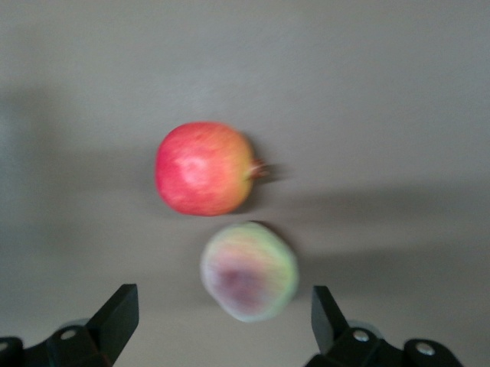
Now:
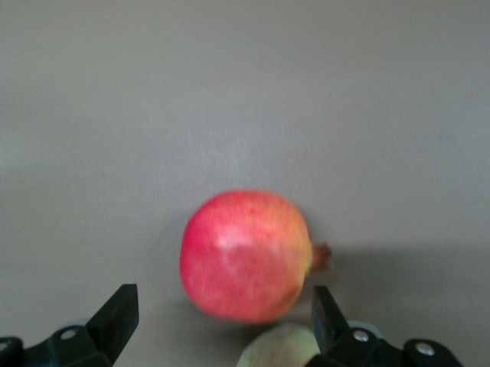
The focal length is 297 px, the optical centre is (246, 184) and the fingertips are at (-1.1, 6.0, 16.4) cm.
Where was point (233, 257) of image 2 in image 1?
[188, 170]
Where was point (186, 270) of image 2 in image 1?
[158, 180]
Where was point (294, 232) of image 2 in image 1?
[231, 150]
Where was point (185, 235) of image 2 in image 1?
[157, 158]
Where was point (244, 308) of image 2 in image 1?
[199, 205]
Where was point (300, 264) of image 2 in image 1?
[237, 173]
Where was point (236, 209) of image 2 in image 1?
[188, 136]
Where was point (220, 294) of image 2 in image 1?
[182, 196]
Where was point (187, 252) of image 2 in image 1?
[158, 168]
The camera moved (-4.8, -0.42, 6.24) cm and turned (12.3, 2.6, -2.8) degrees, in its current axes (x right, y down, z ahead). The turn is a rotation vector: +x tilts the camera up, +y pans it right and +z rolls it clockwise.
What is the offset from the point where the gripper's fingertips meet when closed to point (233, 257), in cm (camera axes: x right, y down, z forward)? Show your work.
Same point in image 1: (188, 170)
Lens distortion: small
Corrected for the turn = (188, 170) rotated by (-12.3, -2.6, 2.8) degrees = (172, 231)
Disparity in x = 172 − 233 = -61 px
Pixels from centre = 172 − 246 = -74 px
Depth = (focal length × move right − pixels from centre × move ahead) ÷ disparity = (297 × (-4.8) − (-74) × 6.24) ÷ (-61) = (-1425.6 − (-461.76)) ÷ (-61) = -963.84 ÷ (-61) = 15.8 cm
Right of the camera = (x − centre x) × depth ÷ focal length = (233 − 246) × 15.8 ÷ 297 = -0.7 cm
Down from the camera = (y − centre y) × depth ÷ focal length = (257 − 184) × 15.8 ÷ 297 = 3.9 cm
From the fingertips = (right, down, depth) − fingertips = (-0.7, 3.9, 15.8) − (-1.1, 6.0, 16.4) = (0.4, -2.1, -0.6) cm
Between the fingers? no
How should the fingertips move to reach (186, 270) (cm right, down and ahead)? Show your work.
Same point in image 1: (158, 180)
Lens distortion: small
Corrected for the turn = (158, 180) rotated by (-12.3, -2.6, 2.8) degrees = (140, 240)
Disparity in x = 140 − 186 = -46 px
Pixels from centre = 140 − 246 = -106 px
Depth = (focal length × move right − pixels from centre × move ahead) ÷ disparity = (297 × (-4.8) − (-106) × 6.24) ÷ (-46) = (-1425.6 − (-661.44)) ÷ (-46) = -764.16 ÷ (-46) = 16.6 cm
Right of the camera = (x − centre x) × depth ÷ focal length = (186 − 246) × 16.6 ÷ 297 = -3.4 cm
Down from the camera = (y − centre y) × depth ÷ focal length = (270 − 184) × 16.6 ÷ 297 = 4.8 cm
From the fingertips = (right, down, depth) − fingertips = (-3.4, 4.8, 16.6) − (-1.1, 6.0, 16.4) = (-2.3, -1.2, 0.2) cm
Between the fingers? maybe
